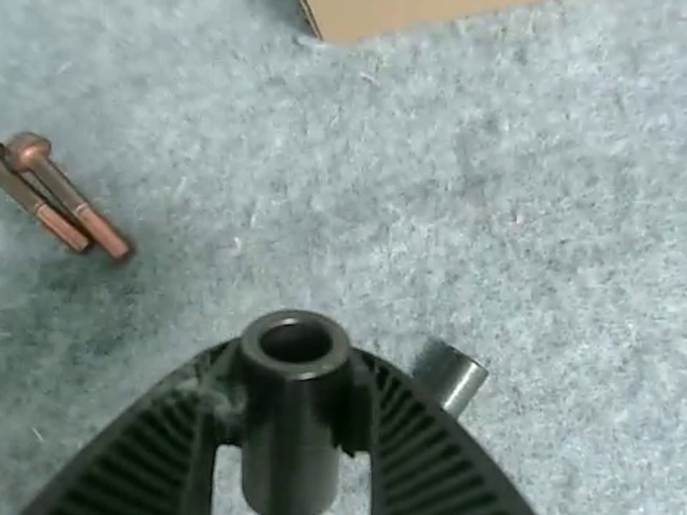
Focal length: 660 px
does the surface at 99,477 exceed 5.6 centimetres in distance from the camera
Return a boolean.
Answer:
True
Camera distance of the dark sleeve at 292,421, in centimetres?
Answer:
About 11.2 centimetres.
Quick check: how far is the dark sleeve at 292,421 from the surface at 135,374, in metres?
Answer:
About 0.187 metres.
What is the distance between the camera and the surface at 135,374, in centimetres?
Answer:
28.0 centimetres or so.
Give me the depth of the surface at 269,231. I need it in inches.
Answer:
Maybe 11.2 inches.
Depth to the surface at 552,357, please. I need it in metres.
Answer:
0.259 metres, roughly.
